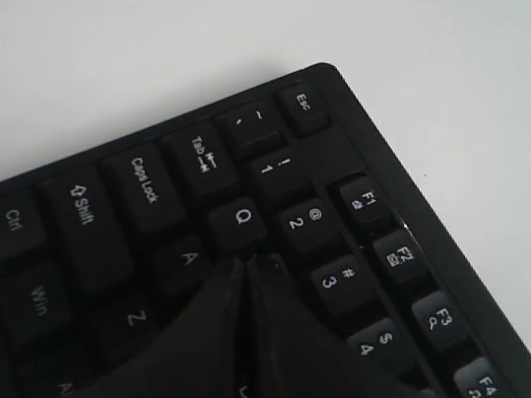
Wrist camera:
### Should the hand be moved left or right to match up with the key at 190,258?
left

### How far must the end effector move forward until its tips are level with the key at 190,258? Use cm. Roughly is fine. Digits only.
2

